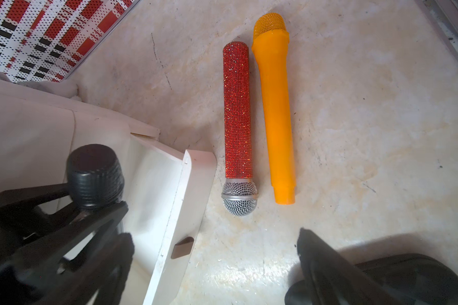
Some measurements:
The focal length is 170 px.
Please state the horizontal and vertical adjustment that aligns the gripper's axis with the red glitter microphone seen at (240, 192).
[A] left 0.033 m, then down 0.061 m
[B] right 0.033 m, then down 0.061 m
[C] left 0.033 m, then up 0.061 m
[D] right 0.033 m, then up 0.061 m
B
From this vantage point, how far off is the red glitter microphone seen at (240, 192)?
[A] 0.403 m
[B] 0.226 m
B
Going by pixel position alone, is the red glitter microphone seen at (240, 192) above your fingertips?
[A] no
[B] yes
B
